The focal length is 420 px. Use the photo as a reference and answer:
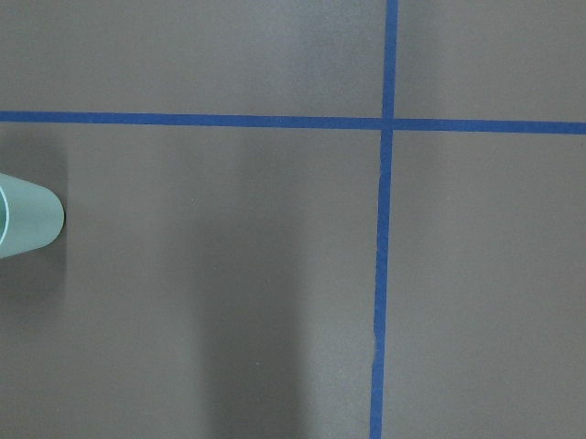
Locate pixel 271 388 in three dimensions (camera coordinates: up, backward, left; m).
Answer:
(-0.151, -0.373, 0.019)

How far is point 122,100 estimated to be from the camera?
1.268ft

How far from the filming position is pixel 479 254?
0.36 m

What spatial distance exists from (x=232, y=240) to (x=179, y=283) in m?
0.06

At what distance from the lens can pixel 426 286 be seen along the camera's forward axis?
14.28 inches

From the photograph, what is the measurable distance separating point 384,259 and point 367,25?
205mm

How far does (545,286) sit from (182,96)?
35.6cm

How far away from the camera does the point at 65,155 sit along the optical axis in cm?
39.0

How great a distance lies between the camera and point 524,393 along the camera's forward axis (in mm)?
355

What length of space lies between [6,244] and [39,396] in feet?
0.56

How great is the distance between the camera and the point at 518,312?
1.169 ft

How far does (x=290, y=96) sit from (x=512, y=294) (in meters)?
0.26

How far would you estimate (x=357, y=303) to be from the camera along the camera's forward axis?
367 mm

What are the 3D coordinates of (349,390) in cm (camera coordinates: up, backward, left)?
(-15.1, -36.7, -4.9)

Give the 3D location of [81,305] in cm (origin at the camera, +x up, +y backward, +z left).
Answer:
(-8.1, -38.8, 19.5)

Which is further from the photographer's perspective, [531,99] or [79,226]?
[79,226]

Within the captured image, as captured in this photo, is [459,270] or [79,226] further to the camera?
[79,226]

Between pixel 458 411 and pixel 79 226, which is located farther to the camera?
pixel 79 226

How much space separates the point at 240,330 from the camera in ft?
1.23

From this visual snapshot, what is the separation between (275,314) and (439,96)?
0.777 feet

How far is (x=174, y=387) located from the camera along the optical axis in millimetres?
380
